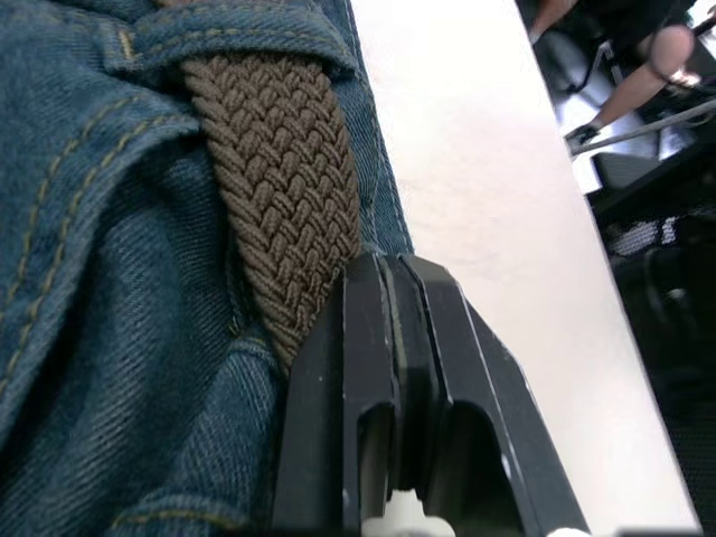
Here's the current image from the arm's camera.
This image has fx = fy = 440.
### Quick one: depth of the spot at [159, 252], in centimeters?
Approximately 7.3 cm.

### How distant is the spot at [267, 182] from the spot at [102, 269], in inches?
approx 1.2 in

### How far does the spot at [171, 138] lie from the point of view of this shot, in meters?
The camera is 0.073 m from the spot at [171, 138].

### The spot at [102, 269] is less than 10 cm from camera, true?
yes

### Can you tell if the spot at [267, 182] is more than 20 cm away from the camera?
no

